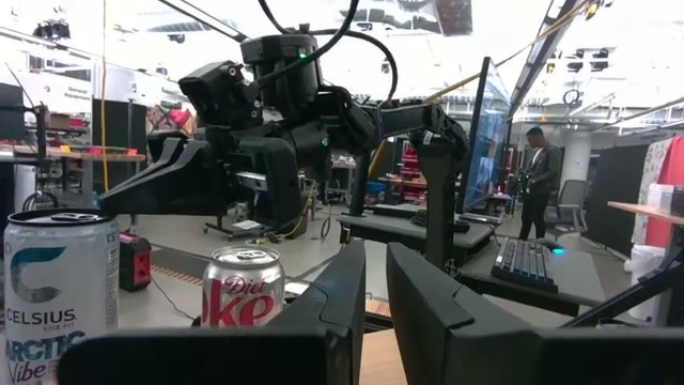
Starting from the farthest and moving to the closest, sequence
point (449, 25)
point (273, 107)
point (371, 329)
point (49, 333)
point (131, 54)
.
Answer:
1. point (131, 54)
2. point (449, 25)
3. point (371, 329)
4. point (273, 107)
5. point (49, 333)

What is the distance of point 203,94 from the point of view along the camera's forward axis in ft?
0.874

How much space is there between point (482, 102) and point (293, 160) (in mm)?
795

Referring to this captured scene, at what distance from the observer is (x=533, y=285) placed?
2.882 feet

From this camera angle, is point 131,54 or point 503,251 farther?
point 131,54

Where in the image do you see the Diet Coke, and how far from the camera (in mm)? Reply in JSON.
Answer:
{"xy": [243, 288], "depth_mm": 257}

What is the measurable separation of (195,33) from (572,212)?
5830 mm

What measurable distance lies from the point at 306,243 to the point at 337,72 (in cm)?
250.9

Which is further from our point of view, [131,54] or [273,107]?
[131,54]

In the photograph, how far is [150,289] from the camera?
279.7 centimetres

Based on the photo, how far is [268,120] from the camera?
316 mm

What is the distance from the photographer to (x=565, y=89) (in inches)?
180.42

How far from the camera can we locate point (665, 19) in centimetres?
357.2

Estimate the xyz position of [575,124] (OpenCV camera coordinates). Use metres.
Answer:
(3.168, -0.979, 4.718)

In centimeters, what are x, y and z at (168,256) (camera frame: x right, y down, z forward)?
(-182.2, 62.1, 355.2)

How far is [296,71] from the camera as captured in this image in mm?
315

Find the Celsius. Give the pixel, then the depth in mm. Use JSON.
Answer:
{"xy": [59, 282], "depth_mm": 193}

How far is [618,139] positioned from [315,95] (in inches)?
222.28

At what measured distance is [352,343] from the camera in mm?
63
